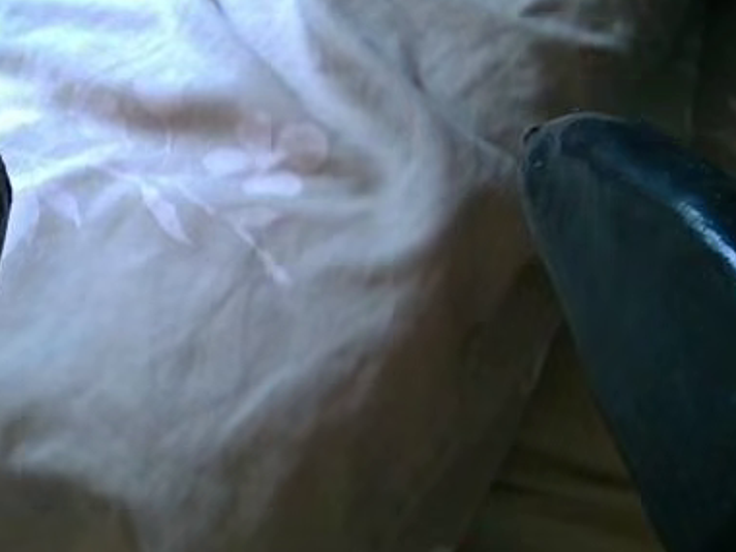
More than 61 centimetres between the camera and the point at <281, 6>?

No.

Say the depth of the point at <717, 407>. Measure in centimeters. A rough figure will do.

7 centimetres.

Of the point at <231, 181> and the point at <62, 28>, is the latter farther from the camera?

Yes.

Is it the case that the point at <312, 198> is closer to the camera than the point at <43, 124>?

Yes.

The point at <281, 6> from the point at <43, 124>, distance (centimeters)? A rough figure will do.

11 centimetres.

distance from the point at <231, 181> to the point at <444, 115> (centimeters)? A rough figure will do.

8 centimetres.

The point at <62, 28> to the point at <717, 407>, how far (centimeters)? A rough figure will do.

33 centimetres.

